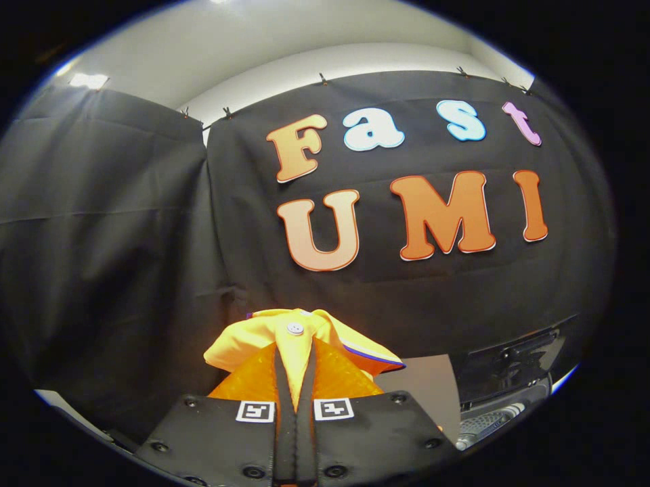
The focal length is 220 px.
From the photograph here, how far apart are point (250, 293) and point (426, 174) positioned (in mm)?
890

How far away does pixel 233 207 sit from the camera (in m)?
0.867

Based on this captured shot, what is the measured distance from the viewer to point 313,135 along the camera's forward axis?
2.647 feet

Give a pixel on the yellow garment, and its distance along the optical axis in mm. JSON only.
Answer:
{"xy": [299, 335], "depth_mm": 130}

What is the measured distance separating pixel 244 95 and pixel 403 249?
1.493 m

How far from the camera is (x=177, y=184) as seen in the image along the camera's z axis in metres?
0.652

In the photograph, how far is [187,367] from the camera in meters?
0.521

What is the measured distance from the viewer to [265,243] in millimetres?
898

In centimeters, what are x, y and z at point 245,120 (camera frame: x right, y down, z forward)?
(-39.0, -75.4, 91.3)

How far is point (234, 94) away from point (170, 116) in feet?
2.718

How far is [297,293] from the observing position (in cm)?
87.5

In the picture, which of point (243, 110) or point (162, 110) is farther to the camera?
point (243, 110)

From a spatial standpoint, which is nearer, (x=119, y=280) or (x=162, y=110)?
(x=119, y=280)

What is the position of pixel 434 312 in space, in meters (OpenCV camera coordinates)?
(0.418, 0.286, 0.702)

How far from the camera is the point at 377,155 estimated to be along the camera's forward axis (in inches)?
29.28

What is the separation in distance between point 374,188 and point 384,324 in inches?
22.87

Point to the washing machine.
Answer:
[509,379]

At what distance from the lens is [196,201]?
76.0 cm

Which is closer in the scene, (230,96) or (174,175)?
(174,175)

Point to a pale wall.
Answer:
(330,61)
